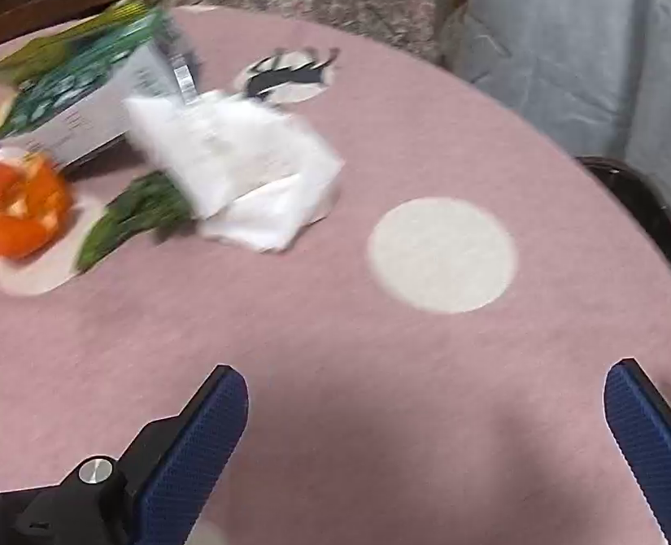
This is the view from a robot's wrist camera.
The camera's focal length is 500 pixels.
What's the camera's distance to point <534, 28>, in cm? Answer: 55.8 cm
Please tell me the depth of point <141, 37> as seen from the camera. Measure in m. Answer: 0.198 m
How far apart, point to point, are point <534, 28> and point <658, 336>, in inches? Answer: 20.5 in
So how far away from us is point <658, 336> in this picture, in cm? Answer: 19.1 cm
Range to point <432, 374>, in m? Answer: 0.186 m
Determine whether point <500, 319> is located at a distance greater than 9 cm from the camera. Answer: yes
